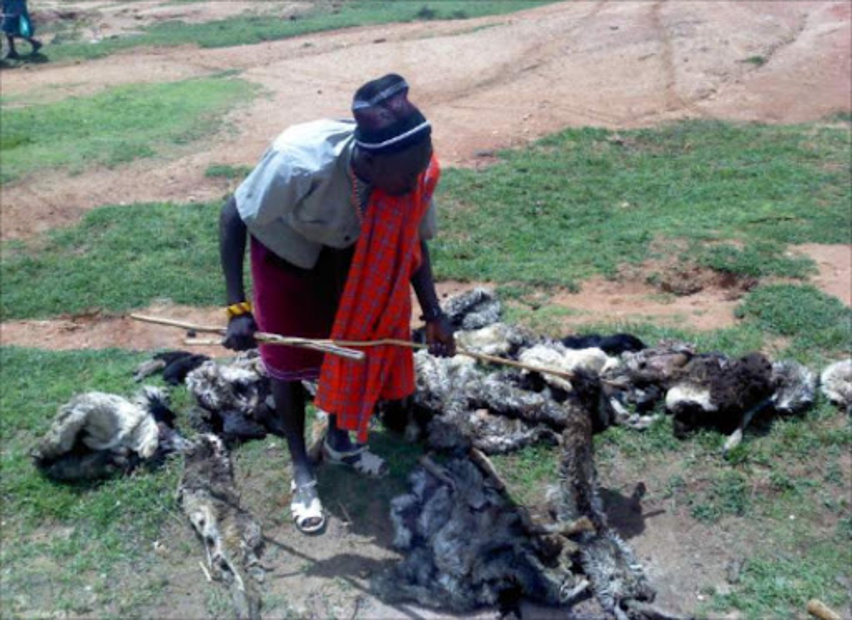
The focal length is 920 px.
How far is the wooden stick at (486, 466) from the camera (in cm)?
392.6
